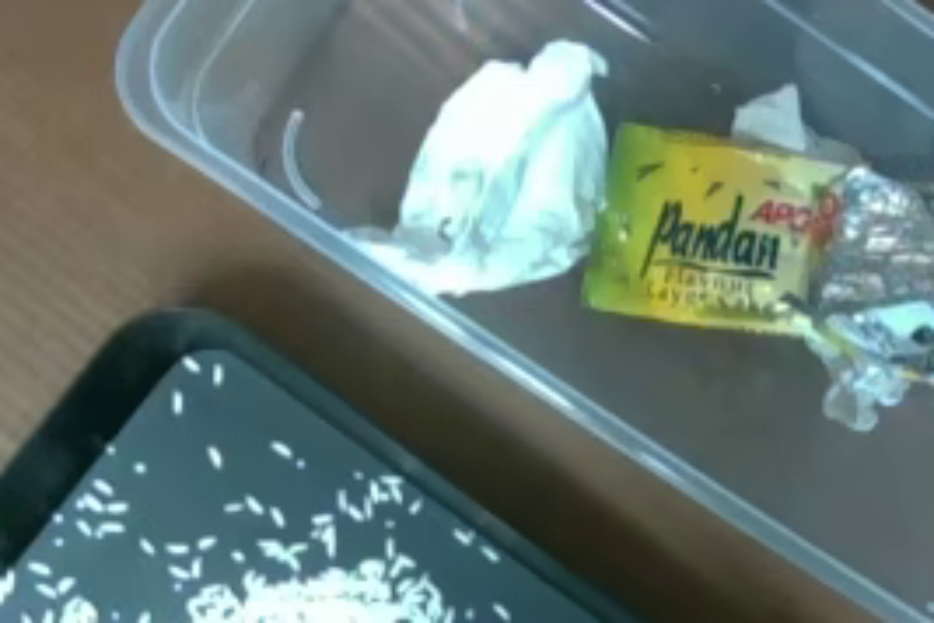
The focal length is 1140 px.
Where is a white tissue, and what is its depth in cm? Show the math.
Pixel: (505, 180)
Edge pixels: (436, 122), (591, 229)
Size in pixels = sqrt((591 - 436)^2 + (229 - 122)^2) = 188 px
True size ≈ 5.5 cm
Depth = focal length * true size / size in pixels = 1140 * 5.5 / 188 = 33.4 cm
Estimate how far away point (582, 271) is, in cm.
36.5
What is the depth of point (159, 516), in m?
0.340
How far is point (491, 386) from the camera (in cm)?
36.0
